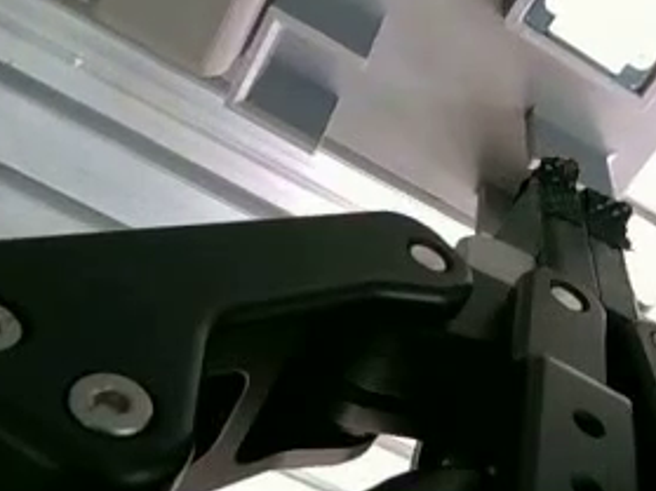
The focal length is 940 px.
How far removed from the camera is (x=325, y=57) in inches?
13.17

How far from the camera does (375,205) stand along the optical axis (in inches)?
14.53

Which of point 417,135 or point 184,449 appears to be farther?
point 417,135

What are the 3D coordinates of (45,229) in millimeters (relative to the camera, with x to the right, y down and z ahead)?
(-111, -6, 399)

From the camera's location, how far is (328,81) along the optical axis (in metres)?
0.339

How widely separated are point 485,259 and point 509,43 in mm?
205

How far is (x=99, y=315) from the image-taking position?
0.086 m

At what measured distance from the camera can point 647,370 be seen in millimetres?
115

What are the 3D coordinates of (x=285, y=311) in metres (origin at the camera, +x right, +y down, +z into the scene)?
(-0.004, 0.007, 0.098)

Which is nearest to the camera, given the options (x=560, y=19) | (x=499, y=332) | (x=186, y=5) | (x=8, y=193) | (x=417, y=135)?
(x=499, y=332)

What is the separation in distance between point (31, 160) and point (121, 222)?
0.129 ft

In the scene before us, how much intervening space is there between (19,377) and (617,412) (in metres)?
0.057

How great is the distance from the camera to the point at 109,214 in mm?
391

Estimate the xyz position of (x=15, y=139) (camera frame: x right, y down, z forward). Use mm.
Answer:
(-116, -39, 380)

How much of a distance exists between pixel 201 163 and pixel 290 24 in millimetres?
96

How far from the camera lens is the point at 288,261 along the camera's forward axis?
104mm

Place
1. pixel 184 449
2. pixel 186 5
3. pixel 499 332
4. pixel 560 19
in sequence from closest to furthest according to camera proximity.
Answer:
pixel 184 449 → pixel 499 332 → pixel 186 5 → pixel 560 19

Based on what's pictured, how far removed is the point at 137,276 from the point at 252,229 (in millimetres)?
18

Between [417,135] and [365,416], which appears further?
[417,135]

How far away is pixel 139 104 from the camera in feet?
1.194

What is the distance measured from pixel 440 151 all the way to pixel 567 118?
0.157 ft

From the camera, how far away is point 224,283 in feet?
0.317

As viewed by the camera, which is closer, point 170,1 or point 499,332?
point 499,332
